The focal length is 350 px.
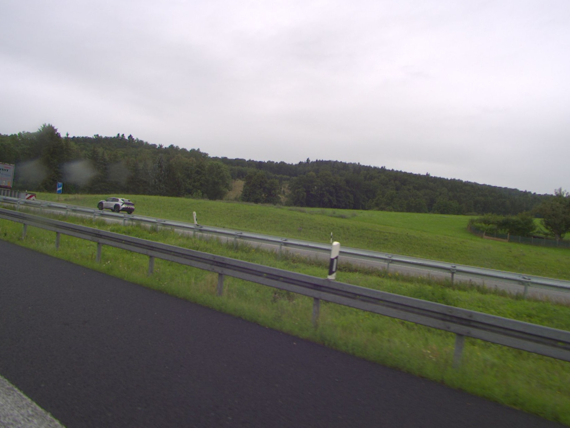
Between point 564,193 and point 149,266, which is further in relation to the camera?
point 564,193

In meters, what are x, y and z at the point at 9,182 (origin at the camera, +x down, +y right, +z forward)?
(-3.85, -34.98, 45.23)

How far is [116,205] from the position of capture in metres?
39.4

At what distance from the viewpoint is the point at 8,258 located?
7586mm

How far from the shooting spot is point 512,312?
22.5 feet

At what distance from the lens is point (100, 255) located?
8539 mm

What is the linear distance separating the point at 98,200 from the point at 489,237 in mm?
52536

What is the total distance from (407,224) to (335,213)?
31.3ft

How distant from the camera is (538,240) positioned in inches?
1609

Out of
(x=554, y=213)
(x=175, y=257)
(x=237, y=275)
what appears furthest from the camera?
(x=554, y=213)

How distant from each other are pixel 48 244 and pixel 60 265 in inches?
133

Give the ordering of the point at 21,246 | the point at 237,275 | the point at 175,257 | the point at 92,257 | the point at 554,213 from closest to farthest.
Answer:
the point at 237,275 < the point at 175,257 < the point at 92,257 < the point at 21,246 < the point at 554,213

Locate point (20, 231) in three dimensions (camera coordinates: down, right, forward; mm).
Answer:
(532, -8182, 10967)

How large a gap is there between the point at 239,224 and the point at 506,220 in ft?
110

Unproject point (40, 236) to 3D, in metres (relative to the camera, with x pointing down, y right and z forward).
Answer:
(0.69, -7.82, 11.33)

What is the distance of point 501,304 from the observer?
7.38m

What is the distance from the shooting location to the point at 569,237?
47454 millimetres

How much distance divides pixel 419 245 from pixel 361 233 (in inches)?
214

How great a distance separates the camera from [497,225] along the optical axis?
135ft

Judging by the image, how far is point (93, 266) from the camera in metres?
7.97

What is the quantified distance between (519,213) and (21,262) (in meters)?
52.6

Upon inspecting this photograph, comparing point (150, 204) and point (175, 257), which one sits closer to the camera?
point (175, 257)

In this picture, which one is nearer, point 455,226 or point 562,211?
point 562,211
